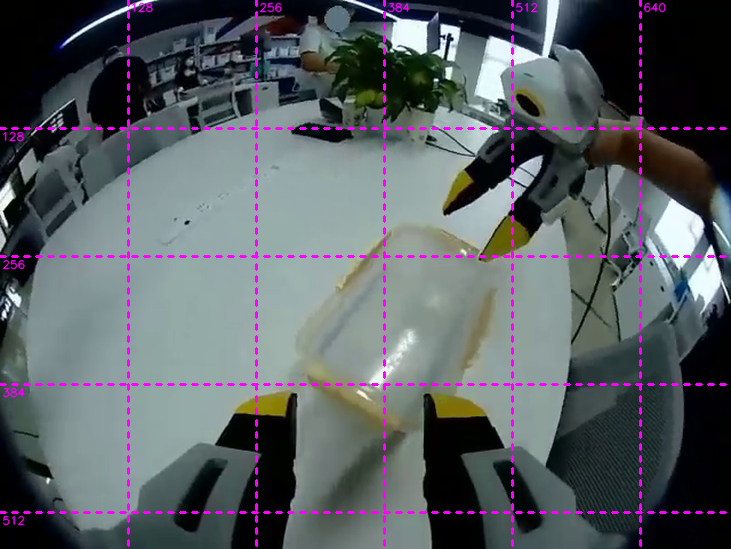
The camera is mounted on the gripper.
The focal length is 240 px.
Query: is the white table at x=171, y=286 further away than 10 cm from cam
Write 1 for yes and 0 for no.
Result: 1
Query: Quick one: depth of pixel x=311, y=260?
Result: That's 28.3 cm.
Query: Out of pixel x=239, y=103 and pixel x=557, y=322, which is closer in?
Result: Pixel x=557, y=322, it seems.
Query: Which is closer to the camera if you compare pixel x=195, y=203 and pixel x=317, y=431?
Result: pixel x=317, y=431
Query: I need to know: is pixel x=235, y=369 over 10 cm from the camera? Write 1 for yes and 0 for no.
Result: 1
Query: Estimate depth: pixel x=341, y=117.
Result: 63.3 cm.
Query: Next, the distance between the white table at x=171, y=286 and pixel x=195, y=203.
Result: About 18.7 cm, straight-line.
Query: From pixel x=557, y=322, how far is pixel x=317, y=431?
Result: They're about 35.1 cm apart.
